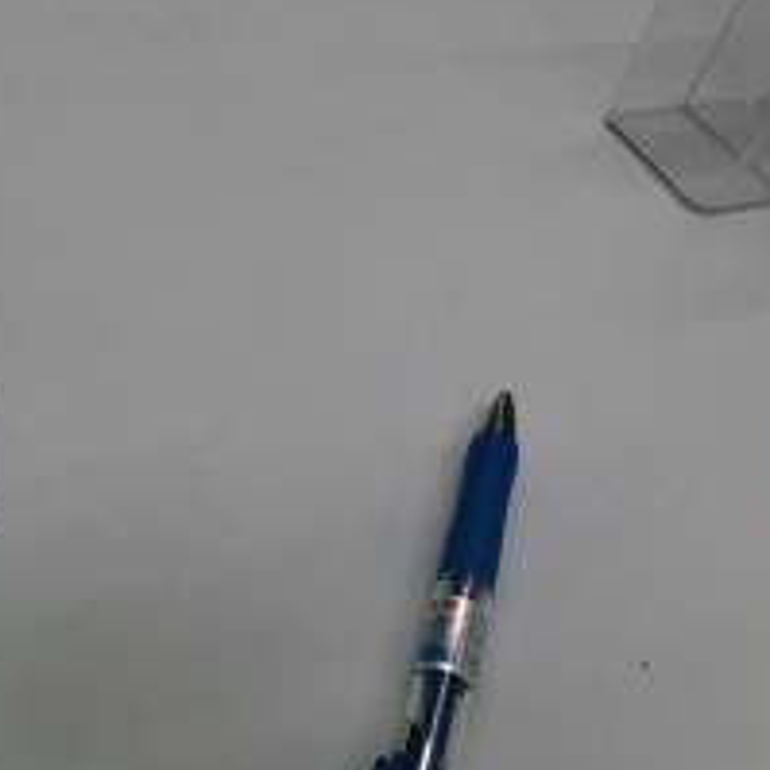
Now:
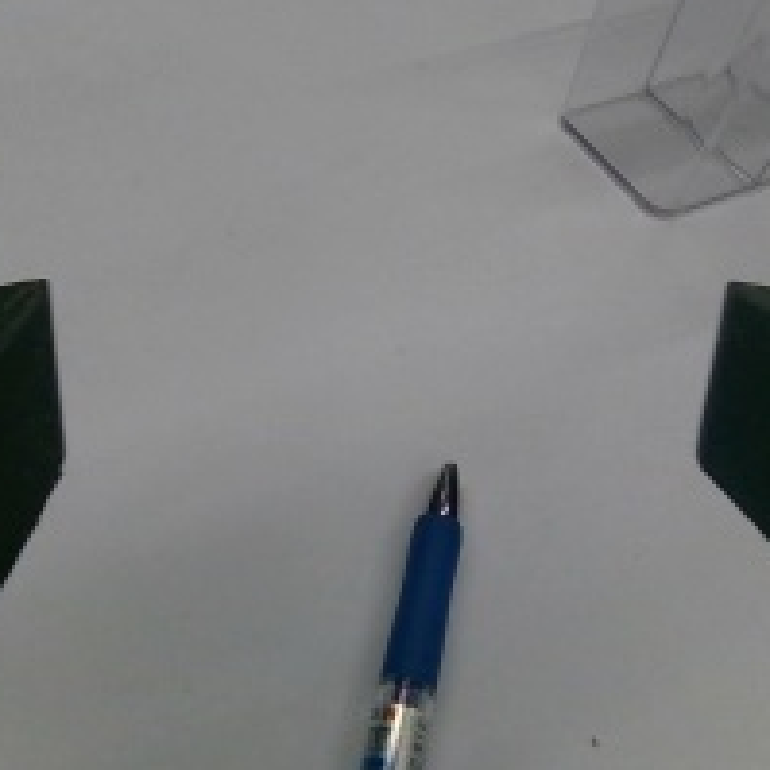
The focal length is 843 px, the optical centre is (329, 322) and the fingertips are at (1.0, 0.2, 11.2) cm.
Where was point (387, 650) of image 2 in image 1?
[443, 552]
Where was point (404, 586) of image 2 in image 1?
[460, 494]
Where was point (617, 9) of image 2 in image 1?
[661, 37]
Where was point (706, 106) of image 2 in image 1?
[741, 128]
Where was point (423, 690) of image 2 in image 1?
[483, 588]
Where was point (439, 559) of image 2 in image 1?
[497, 468]
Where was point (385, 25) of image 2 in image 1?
[438, 19]
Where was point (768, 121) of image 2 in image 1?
out of view
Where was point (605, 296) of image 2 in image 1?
[648, 272]
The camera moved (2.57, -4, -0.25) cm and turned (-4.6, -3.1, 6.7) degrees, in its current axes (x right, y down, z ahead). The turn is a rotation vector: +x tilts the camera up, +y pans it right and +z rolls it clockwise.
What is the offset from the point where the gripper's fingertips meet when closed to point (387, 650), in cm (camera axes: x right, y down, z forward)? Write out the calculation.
Same point in image 1: (443, 552)
Lens distortion: small
Without the rotation = (443, 552) rotated by (4.6, 3.1, -6.7) degrees = (509, 465)
Disparity in y = 465 - 650 = -185 px
Pixels from centre = 465 - 322 = 143 px
Depth = (focal length * move down - pixels from centre * move ahead) / disparity = (843 * (-4) - 143 * (-0.25)) / (-185) = (-3372 - (-35.75)) / (-185) = -3336.25 / (-185) = 18.0 cm
Right of the camera = (x - centre x) * depth / focal length = (387 - 329) * 18.0 / 843 = 1.2 cm
Down from the camera = (y - centre y) * depth / focal length = (650 - 322) * 18.0 / 843 = 7.0 cm
Offset = (right, down, depth) - fingertips = (1.2, 7.0, 18.0) - (1.0, 0.2, 11.2) = (0.2, 6.8, 6.8) cm
Is that point where the fingertips would close? no
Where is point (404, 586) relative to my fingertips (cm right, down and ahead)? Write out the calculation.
Same point in image 1: (460, 494)
Lens distortion: small
Without the rotation = (460, 494) rotated by (4.6, 3.1, -6.7) degrees = (520, 407)
Disparity in y = 407 - 586 = -179 px
Pixels from centre = 407 - 322 = 85 px
Depth = (focal length * move down - pixels from centre * move ahead) / disparity = (843 * (-4) - 85 * (-0.25)) / (-179) = (-3372 - (-21.25)) / (-179) = -3350.75 / (-179) = 18.7 cm
Right of the camera = (x - centre x) * depth / focal length = (404 - 329) * 18.7 / 843 = 1.7 cm
Down from the camera = (y - centre y) * depth / focal length = (586 - 322) * 18.7 / 843 = 5.9 cm
Offset = (right, down, depth) - fingertips = (1.7, 5.9, 18.7) - (1.0, 0.2, 11.2) = (0.7, 5.7, 7.5) cm
Is that point where the fingertips would close? no
